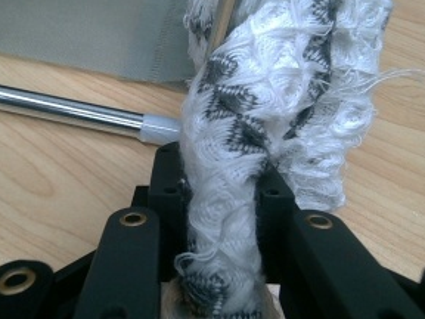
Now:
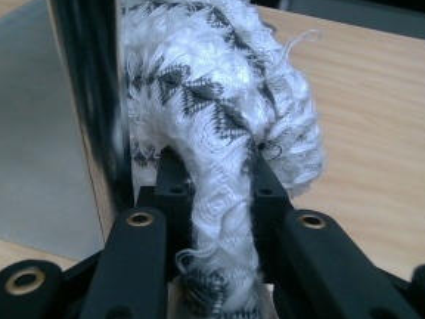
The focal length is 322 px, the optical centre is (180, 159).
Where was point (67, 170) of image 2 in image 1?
[90, 67]
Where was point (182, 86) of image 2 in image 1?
moved
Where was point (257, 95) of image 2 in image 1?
moved
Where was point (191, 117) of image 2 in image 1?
moved
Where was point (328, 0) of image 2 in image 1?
out of view
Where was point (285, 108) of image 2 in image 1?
moved
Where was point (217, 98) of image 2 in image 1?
moved
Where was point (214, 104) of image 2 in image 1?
moved
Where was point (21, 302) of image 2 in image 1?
on the gripper
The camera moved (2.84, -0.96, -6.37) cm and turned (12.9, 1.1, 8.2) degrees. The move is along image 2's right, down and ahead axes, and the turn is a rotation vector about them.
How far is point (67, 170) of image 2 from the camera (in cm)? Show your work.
In image 1: (90, 67)
Lens distortion: small
With the camera's turn undone = (90, 67) rotated by (-12.9, -1.1, -8.2) degrees = (80, 155)
Disparity in y = 155 - 170 = -15 px
Pixels from centre = 155 - 159 = -4 px
Depth = (focal length * move down - pixels from centre * move ahead) / disparity = (322 * (-0.96) - (-4) * (-6.37)) / (-15) = (-309.12 - 25.48) / (-15) = -334.6 / (-15) = 22.3 cm
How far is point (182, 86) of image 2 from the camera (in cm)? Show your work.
In image 1: it moved, so can't triangulate
Depth by eye ~ 8.9 cm
